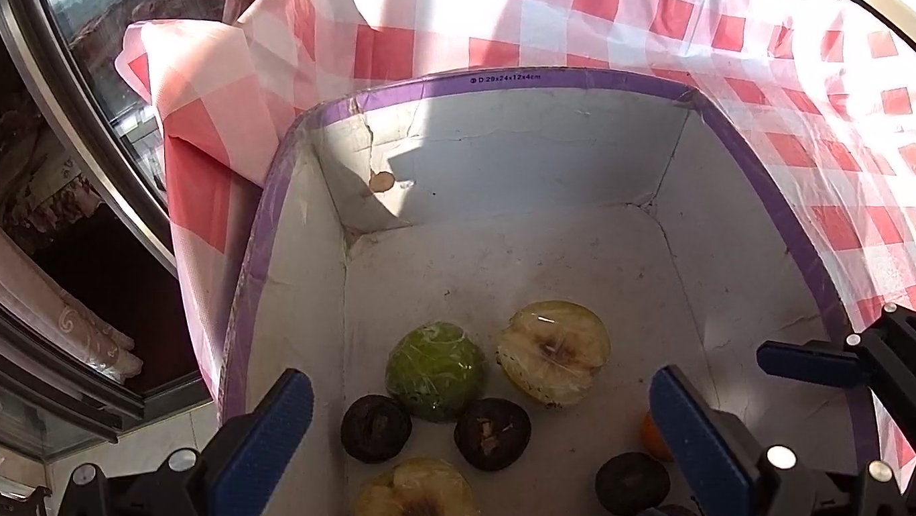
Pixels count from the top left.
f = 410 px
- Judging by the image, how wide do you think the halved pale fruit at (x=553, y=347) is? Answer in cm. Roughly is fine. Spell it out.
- six centimetres
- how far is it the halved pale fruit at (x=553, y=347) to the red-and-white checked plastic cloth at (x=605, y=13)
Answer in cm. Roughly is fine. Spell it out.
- thirty-nine centimetres
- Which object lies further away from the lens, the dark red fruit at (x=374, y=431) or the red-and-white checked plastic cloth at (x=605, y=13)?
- the red-and-white checked plastic cloth
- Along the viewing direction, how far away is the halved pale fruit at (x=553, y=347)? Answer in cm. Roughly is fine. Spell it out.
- twenty-two centimetres
